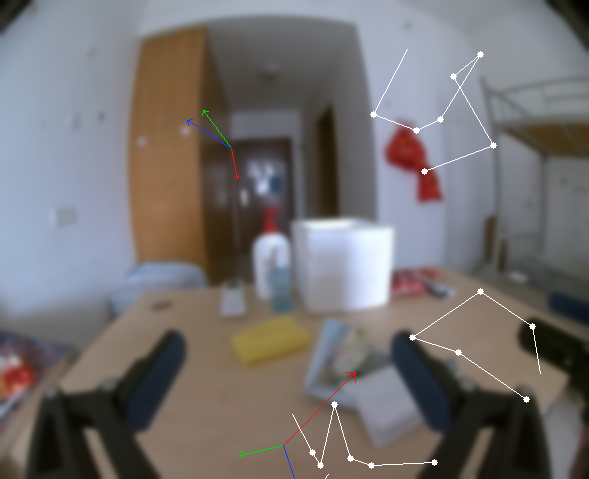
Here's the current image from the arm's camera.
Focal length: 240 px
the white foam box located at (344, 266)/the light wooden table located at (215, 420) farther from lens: white foam box
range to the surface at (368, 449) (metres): 0.15
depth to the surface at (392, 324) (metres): 0.39
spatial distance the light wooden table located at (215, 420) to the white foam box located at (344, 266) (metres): 0.32
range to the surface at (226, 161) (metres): 3.13
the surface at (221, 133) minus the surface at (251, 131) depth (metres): -1.25
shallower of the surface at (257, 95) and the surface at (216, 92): surface at (216, 92)
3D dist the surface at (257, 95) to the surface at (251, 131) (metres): 0.82
